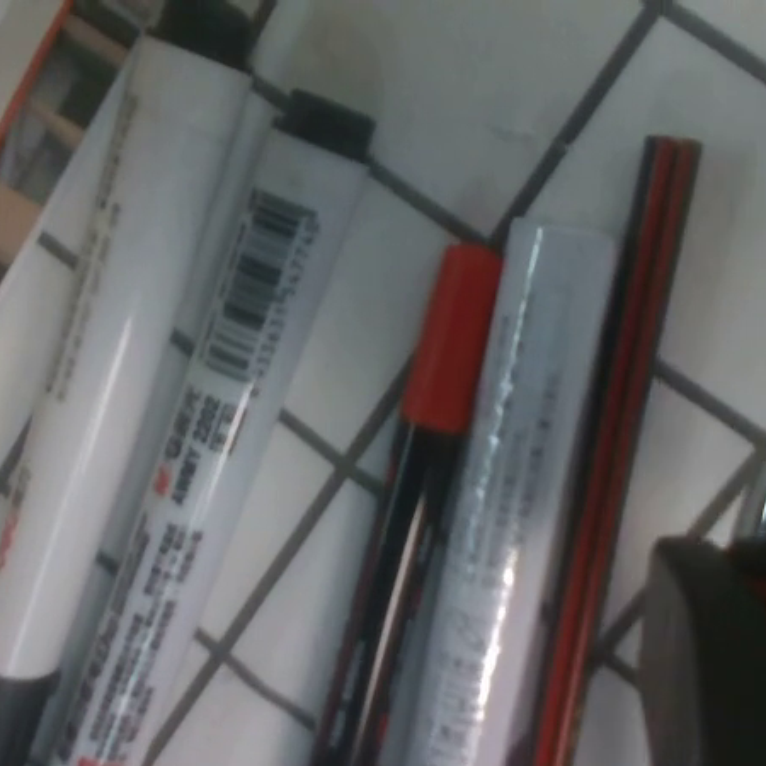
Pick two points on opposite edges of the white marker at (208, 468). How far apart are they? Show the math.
Real size ≈ 1.5 cm
Opposite edges: (162, 452), (251, 484)
Size in the image = sqrt((251 - 162)^2 + (484 - 452)^2) = 95 px
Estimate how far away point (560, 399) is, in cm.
14.3
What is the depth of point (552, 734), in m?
0.16
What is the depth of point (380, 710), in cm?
16.1
